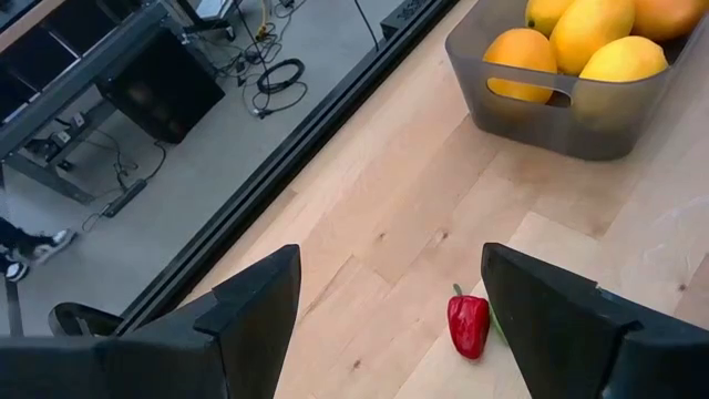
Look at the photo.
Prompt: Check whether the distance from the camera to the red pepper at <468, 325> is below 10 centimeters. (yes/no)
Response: No

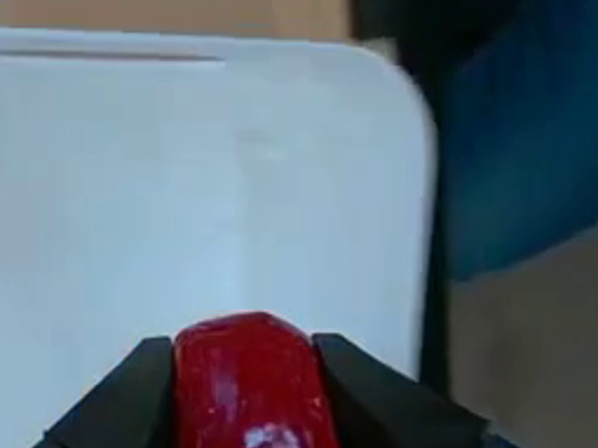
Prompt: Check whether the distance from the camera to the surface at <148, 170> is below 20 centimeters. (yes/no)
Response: No

